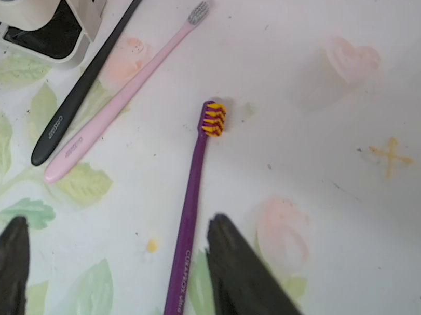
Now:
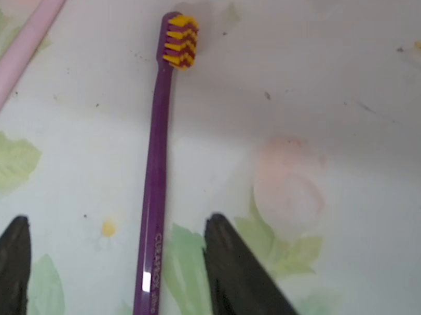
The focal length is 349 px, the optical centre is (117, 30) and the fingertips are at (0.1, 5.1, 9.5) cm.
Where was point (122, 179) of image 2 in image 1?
[165, 210]
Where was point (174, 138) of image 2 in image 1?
[204, 186]
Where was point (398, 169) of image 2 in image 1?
[361, 235]
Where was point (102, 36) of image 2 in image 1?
[163, 110]
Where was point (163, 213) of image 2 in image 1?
[192, 240]
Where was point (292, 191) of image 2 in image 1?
[285, 239]
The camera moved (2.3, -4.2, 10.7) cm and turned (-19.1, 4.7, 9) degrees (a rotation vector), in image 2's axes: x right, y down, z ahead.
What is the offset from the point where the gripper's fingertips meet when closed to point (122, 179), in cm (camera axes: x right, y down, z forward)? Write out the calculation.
In image 1: (165, 210)
Lens distortion: small
Without the rotation = (165, 210) rotated by (19.1, -4.7, -9) degrees = (149, 73)
Disparity in y = 73 - 179 = -106 px
Pixels from centre = 73 - 30 = 43 px
Depth = (focal length * move down - pixels from centre * move ahead) / disparity = (349 * (-4.2) - 43 * 10.7) / (-106) = (-1465.8 - 460.1) / (-106) = -1925.9 / (-106) = 18.2 cm
Right of the camera ≈ 0.3 cm
Down from the camera ≈ 7.2 cm
Offset = (right, down, depth) - fingertips = (0.3, 7.2, 18.2) - (0.1, 5.1, 9.5) = (0.2, 2.1, 8.7) cm
Would the fingertips close on that exact spot? no
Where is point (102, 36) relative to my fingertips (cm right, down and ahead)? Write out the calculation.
In image 1: (163, 110)
Lens distortion: small, but non-square pixels can throw off triangulation
Depth ≈ 17.8 cm
Right of the camera = (x - centre x) * depth / focal length = (102 - 117) * 17.8 / 349 = -0.8 cm
Down from the camera = (y - centre y) * depth / focal length = (36 - 30) * 17.8 / 349 = 0.3 cm
Offset = (right, down, depth) - fingertips = (-0.8, 0.3, 17.8) - (0.1, 5.1, 9.5) = (-0.9, -4.8, 8.3) cm
Would the fingertips close on that exact spot? no
